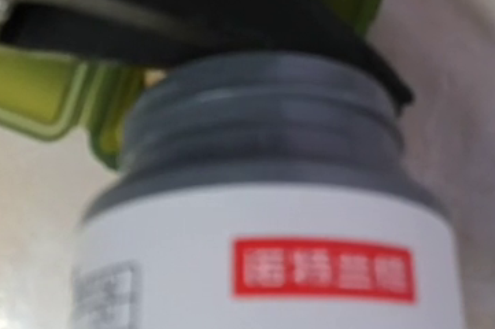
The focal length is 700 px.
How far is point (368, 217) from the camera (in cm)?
7.2
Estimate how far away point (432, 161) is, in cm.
14.5
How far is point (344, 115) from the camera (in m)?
0.087
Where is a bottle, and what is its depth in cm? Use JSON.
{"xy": [265, 261], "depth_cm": 6.7}
